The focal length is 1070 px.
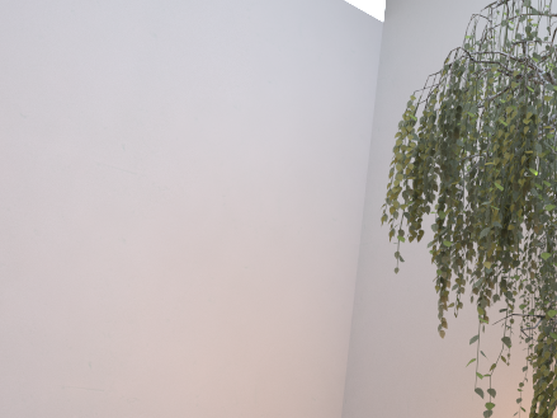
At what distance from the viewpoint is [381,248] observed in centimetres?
535

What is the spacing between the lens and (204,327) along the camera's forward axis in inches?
190

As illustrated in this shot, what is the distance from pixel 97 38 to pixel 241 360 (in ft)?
4.76

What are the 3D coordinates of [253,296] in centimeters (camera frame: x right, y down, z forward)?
(-11, 39, 501)

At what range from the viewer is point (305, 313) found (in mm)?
5191

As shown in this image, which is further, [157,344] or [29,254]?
[157,344]

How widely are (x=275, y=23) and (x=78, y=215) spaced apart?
139cm

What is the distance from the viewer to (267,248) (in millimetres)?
5091

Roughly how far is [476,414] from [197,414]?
117 centimetres

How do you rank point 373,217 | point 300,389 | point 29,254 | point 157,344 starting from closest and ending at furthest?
point 29,254 < point 157,344 < point 300,389 < point 373,217

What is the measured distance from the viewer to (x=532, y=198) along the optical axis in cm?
307

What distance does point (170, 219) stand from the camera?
4781 mm

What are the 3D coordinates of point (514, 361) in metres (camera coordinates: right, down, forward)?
(0.99, 0.65, 4.54)

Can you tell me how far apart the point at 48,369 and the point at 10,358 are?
0.49 feet

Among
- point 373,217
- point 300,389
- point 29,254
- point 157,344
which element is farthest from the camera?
point 373,217

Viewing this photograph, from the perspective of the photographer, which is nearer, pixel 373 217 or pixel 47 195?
pixel 47 195

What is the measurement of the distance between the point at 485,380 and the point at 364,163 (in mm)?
1430

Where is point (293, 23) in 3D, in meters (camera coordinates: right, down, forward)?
(0.06, -0.88, 5.37)

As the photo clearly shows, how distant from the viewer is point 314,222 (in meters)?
5.29

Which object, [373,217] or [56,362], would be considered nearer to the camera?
[56,362]

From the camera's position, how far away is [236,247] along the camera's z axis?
4.98 meters

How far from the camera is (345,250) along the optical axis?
5.40 meters

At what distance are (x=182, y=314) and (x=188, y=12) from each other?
4.26 feet
